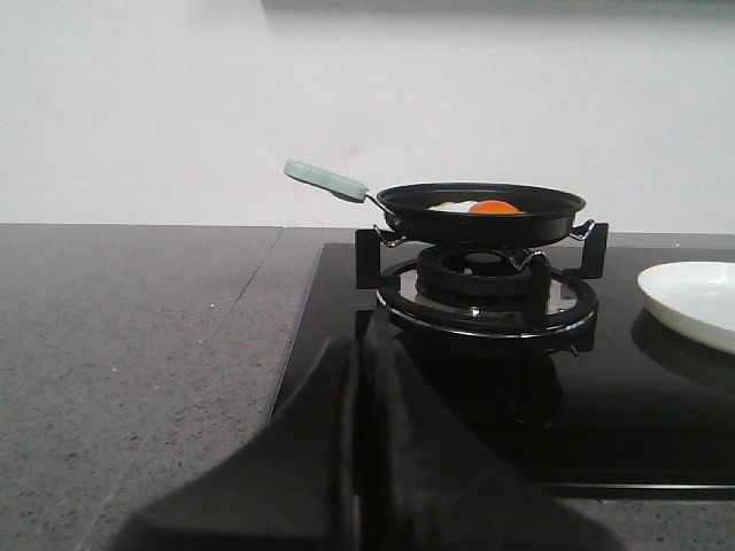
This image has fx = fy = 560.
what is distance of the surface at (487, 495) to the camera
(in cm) About 6 cm from the camera.
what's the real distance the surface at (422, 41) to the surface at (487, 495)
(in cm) Roughly 67 cm.
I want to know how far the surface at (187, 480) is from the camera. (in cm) Roughly 26 cm from the viewpoint.
